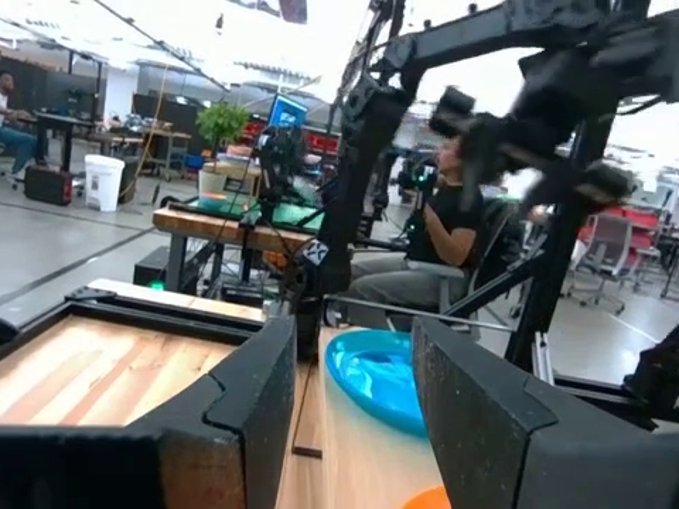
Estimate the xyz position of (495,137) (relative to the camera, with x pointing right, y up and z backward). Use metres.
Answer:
(0.142, 0.107, -0.425)

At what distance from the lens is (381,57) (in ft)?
2.05

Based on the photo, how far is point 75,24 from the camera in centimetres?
514.6

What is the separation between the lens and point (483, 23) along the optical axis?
512 mm

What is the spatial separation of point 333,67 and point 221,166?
3.35 m

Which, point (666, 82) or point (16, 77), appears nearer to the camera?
point (666, 82)

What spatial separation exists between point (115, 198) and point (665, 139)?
230.26 inches

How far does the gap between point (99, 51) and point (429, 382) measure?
6.33 metres

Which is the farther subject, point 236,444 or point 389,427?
point 389,427

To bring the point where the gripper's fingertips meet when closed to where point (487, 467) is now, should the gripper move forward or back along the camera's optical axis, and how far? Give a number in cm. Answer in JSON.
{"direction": "back", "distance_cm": 3.9}

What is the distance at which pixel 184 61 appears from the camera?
202.77 inches

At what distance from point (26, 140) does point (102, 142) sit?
855mm

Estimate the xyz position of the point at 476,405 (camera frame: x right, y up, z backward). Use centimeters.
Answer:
(2.2, -2.4, -7.4)

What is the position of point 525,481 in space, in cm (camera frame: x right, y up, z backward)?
(2.5, -3.0, -6.1)

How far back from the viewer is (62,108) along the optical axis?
527.4 cm

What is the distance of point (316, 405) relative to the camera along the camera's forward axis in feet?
2.00

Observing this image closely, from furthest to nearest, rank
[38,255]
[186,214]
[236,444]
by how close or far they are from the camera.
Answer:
[38,255] > [186,214] > [236,444]

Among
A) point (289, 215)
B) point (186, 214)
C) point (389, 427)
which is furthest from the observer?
point (289, 215)

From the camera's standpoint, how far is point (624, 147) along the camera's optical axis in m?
4.81

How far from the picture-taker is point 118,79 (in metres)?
5.28

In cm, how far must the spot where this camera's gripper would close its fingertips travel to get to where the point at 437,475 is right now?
21.3

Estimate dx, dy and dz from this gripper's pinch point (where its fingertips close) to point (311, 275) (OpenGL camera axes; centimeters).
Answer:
(-4.8, -1.1, -58.7)

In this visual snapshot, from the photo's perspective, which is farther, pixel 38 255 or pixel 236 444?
pixel 38 255

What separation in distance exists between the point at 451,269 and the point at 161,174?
4554mm

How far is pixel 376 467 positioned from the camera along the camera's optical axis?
27.9 cm

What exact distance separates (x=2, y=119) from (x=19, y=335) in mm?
6025

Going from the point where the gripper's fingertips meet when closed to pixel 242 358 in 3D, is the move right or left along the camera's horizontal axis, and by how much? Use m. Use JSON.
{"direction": "left", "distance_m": 0.022}
